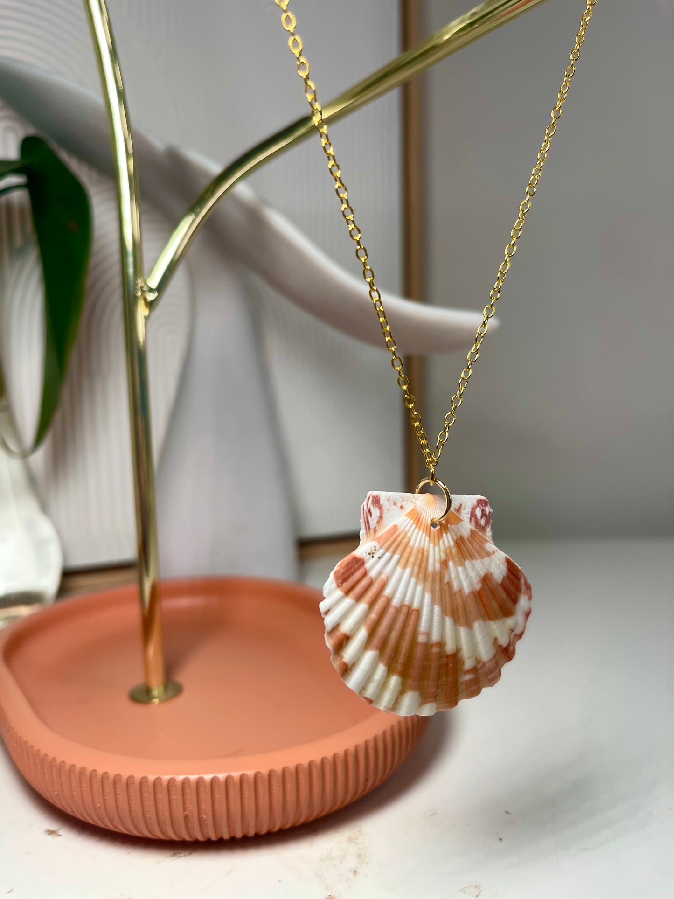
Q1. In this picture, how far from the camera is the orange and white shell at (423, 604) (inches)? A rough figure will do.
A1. 8

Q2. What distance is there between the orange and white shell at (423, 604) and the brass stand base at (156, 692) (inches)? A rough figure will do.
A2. 3

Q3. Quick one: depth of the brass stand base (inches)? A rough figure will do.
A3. 10

